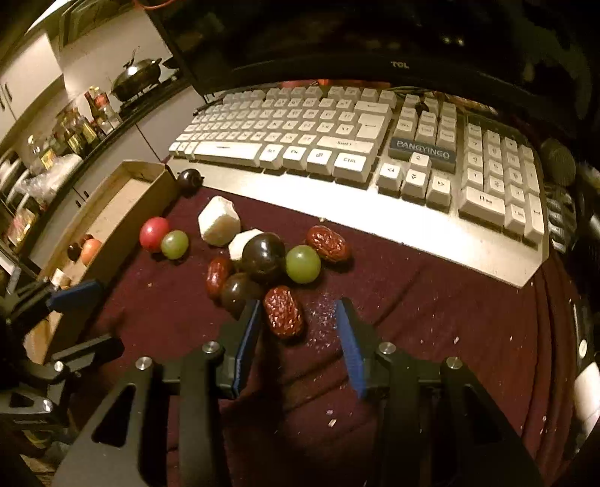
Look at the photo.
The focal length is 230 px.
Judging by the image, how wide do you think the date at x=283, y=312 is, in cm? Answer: I'd put it at 1.9 cm.
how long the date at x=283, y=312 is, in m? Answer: I'd put the date at x=283, y=312 at 0.029 m.
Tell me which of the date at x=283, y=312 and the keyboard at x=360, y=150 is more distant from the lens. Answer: That would be the keyboard.
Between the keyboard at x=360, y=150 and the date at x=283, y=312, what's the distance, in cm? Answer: Roughly 12.5 cm in a straight line.
